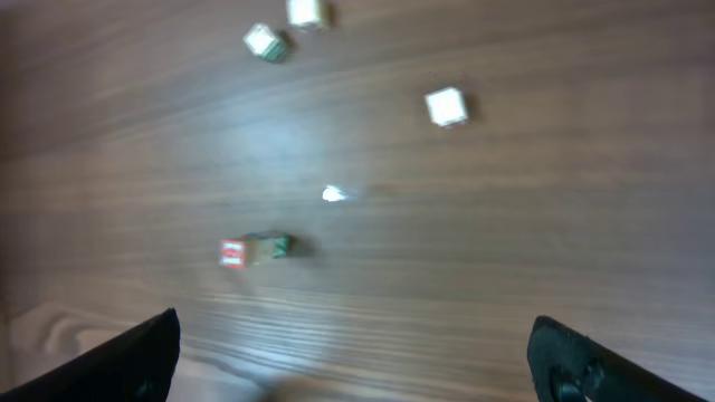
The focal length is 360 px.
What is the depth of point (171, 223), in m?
0.552
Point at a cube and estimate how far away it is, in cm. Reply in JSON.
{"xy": [445, 101], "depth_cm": 37.6}
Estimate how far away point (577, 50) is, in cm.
35.9
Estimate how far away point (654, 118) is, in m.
0.340
